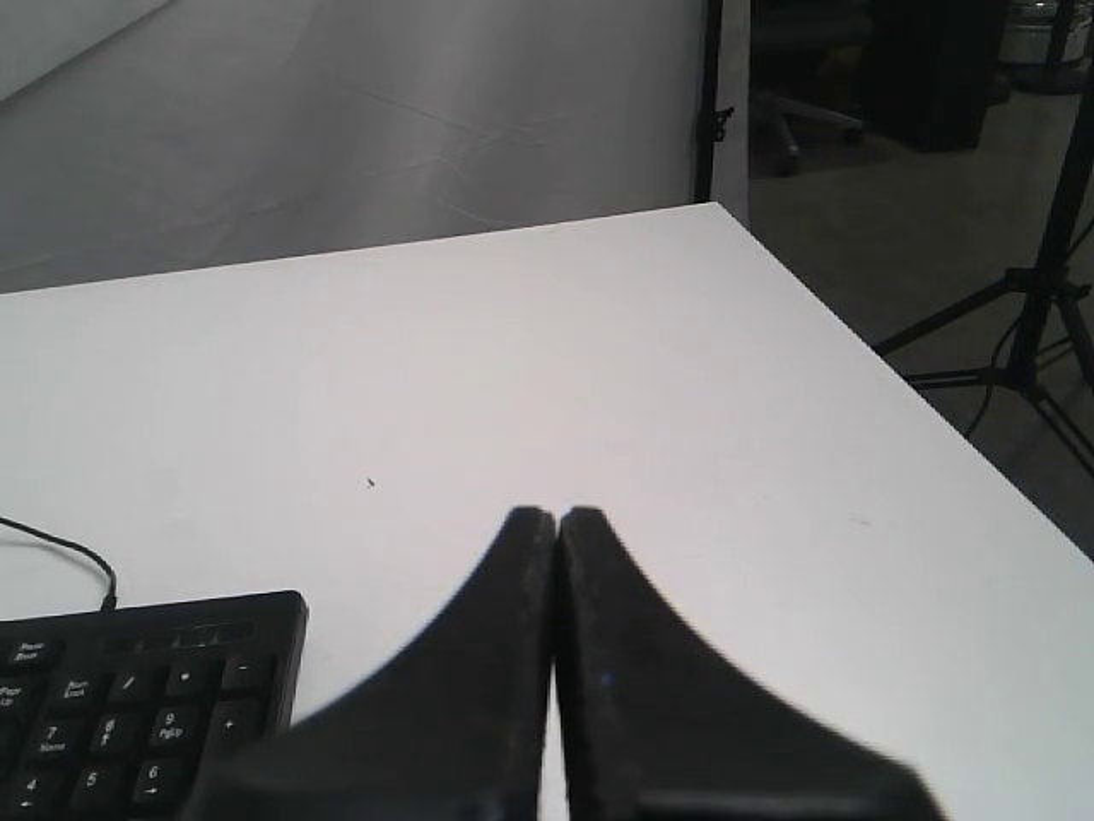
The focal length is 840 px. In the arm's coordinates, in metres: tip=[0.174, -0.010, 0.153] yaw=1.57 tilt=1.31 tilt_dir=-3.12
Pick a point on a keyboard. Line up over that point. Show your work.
Keyboard: at (123, 700)
Going straight down, the gripper lands: below the picture
Gap right in the picture ≈ -0.153 m
Gap up in the picture ≈ 0.095 m
Picture right, in the arm's axes = (cos(yaw), sin(yaw)) = (cos(1.57), sin(1.57)) = (0.001, 1.000)
Picture up, in the arm's axes = (-sin(yaw), cos(yaw)) = (-1.000, 0.001)
Move = gap right × picture right + gap up × picture up = -0.153 × (0.001, 1.000) + 0.095 × (-1.000, 0.001) = (-0.095, -0.153) m
Target = tip + move = (0.174, -0.010) + (-0.095, -0.153) = (0.079, -0.163) m
Length of the move = √((-0.095)² + (-0.153)²) = 0.180 m
Lined up already (within 0.02 m)? 0.180 ≥ 0.02, so no
